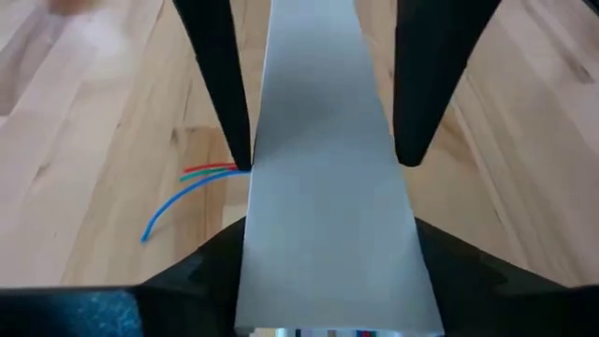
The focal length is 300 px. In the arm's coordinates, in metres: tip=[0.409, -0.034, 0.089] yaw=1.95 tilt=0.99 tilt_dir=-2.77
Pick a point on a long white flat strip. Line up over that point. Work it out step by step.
Long white flat strip: pixel (322, 187)
Spot straight below the gripper: (330, 223)
Error right in the picture ≈ -0.004 m
Error up in the picture ≈ 0.004 m
Picture right, in the arm's axes = (cos(yaw), sin(yaw)) = (cos(1.95), sin(1.95)) = (-0.370, 0.929)
Picture up, in the arm's axes = (-sin(yaw), cos(yaw)) = (-0.929, -0.370)
Move = error right · picture right + error up · picture up = -0.004 · (-0.370, 0.929) + 0.004 · (-0.929, -0.370) = (-0.002, -0.005) m
Target = tip + move = (0.409, -0.034) + (-0.002, -0.005) = (0.407, -0.039) m
Distance to move = √((-0.002)² + (-0.005)²) = 0.005 m
Lined up before moving (within 0.02 m)? 0.005 < 0.02, so yes
